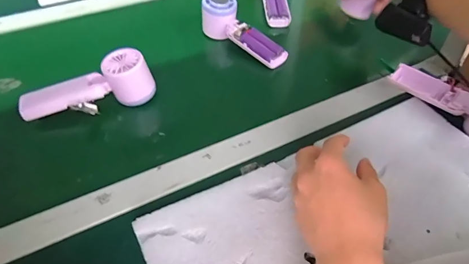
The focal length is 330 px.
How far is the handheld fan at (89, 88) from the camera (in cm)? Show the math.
Endpoints: (24, 120), (146, 62)
Real size ≈ 17.9 cm
Apparent size = √((146 - 24)² + (120 - 62)²) = 135 px
Depth = focal length × real size / apparent size = 330 × 17.9 / 135 = 43.8 cm
